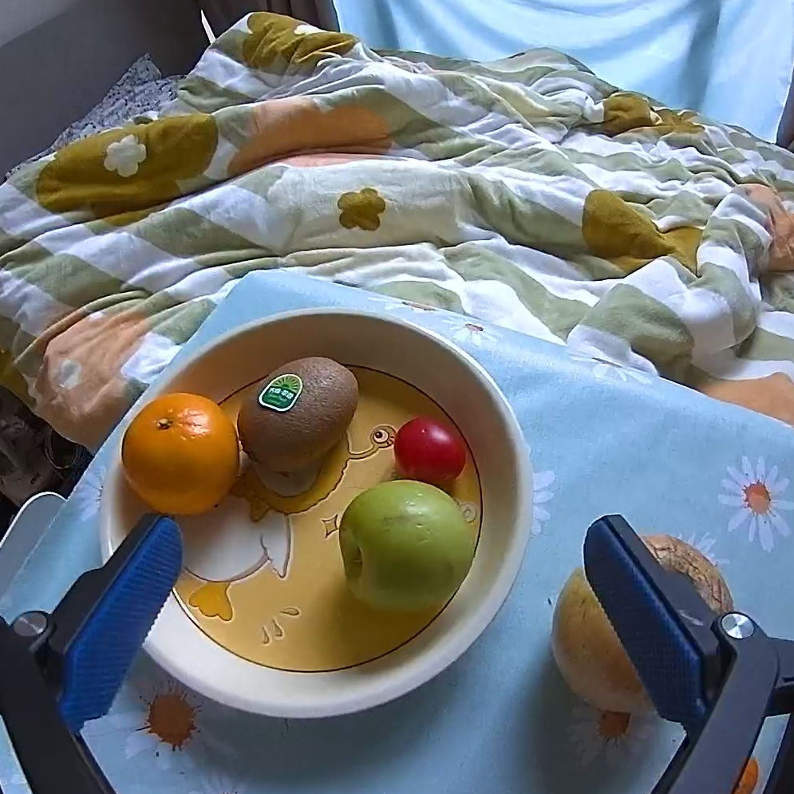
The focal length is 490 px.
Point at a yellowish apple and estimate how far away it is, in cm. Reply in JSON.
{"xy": [586, 645], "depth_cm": 13.8}
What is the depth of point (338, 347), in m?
0.266
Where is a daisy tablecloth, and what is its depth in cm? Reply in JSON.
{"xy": [697, 445], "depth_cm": 22.6}
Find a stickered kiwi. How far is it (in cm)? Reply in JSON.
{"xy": [298, 411], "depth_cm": 21.8}
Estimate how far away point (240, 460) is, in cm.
22.5
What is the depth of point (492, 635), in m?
0.189
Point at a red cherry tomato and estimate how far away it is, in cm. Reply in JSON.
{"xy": [430, 451], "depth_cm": 21.3}
